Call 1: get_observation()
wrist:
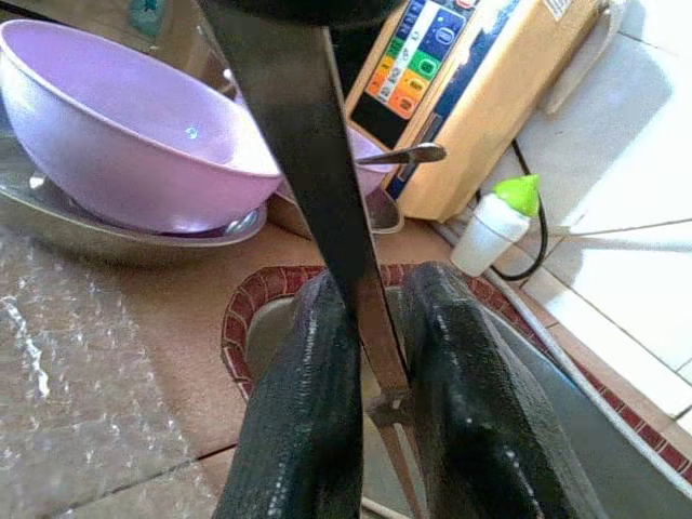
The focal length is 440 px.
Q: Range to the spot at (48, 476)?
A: 4.8 in
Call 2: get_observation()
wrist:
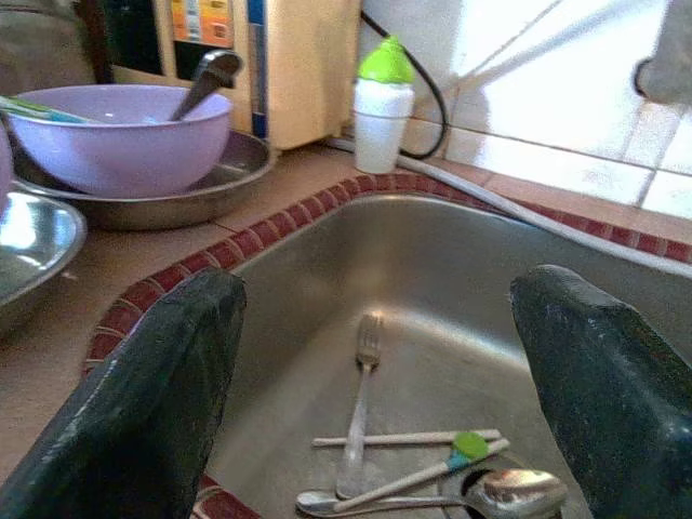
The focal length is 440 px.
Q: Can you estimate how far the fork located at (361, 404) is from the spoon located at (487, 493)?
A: 4.5 in
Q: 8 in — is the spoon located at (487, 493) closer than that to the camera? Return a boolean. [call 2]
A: False
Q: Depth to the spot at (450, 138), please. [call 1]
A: 15.8 in
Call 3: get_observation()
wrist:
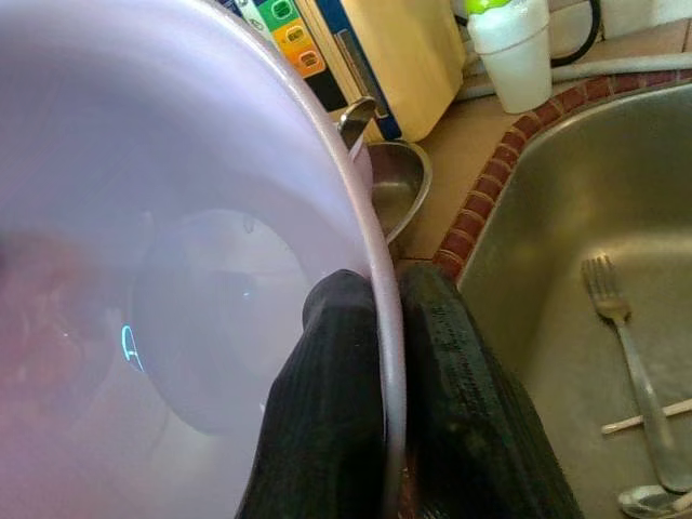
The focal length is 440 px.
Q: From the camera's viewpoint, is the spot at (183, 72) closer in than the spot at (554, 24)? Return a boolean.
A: True
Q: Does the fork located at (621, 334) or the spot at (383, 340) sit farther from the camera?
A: The fork located at (621, 334)
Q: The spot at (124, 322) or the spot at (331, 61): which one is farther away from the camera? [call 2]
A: The spot at (331, 61)
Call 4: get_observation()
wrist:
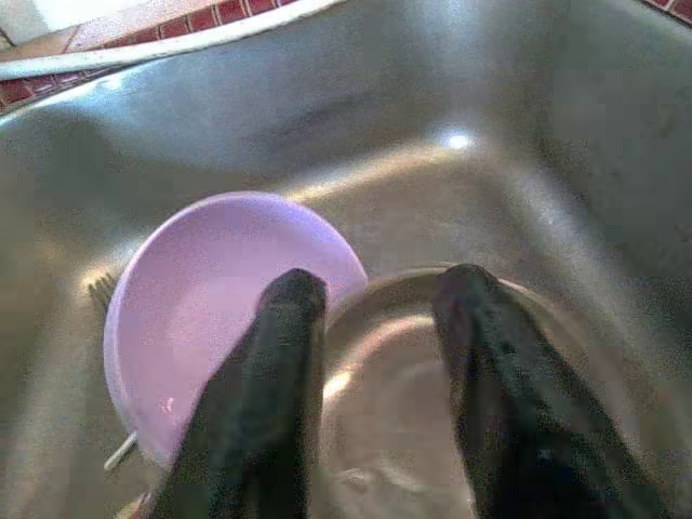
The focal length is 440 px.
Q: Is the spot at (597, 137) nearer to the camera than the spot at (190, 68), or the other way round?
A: The spot at (597, 137)
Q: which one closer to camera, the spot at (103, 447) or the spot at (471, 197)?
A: The spot at (103, 447)
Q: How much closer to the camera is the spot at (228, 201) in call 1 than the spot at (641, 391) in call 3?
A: 3.7 in
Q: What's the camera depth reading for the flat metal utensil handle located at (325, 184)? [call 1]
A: 2.2 in
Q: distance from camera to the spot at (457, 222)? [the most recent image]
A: 12.8 in
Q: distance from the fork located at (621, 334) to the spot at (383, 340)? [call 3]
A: 13.5 in
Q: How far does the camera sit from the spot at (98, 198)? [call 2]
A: 9.7 in
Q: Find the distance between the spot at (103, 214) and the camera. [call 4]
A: 13.3 in
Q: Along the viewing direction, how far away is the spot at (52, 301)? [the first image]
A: 6.7 in
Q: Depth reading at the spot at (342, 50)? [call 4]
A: 11.1 in
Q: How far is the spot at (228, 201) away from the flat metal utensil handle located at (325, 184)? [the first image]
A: 6.3 in
